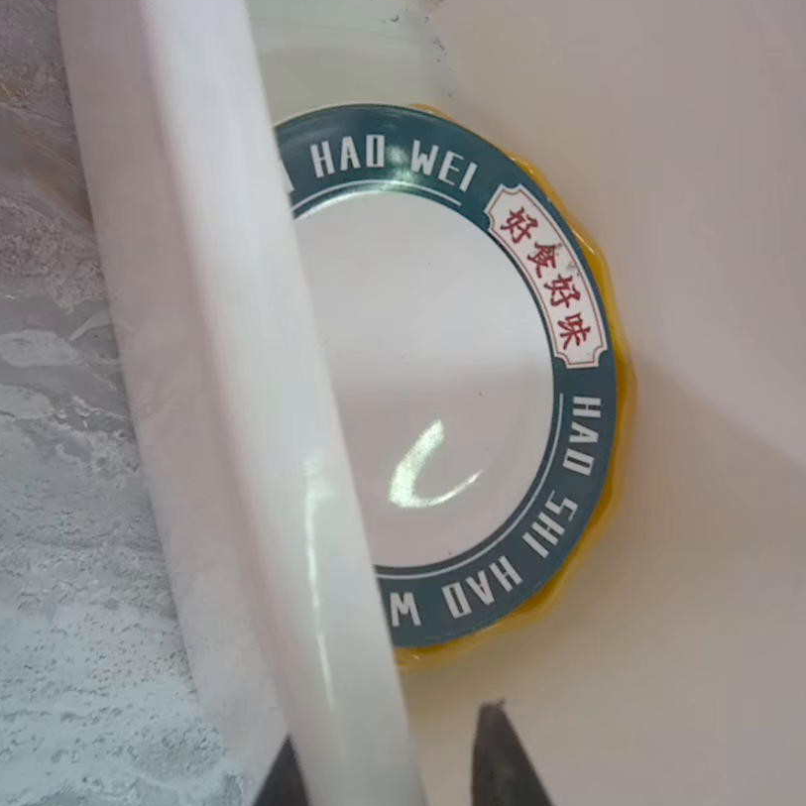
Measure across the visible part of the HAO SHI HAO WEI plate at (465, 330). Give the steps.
True size ≈ 17.8 cm
Edges: (413, 110), (529, 600)
Size in the image = √((529 - 413)² + (600 - 110)²) = 504 px
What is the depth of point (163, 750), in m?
0.224
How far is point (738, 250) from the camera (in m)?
0.239
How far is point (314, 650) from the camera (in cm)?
7.8
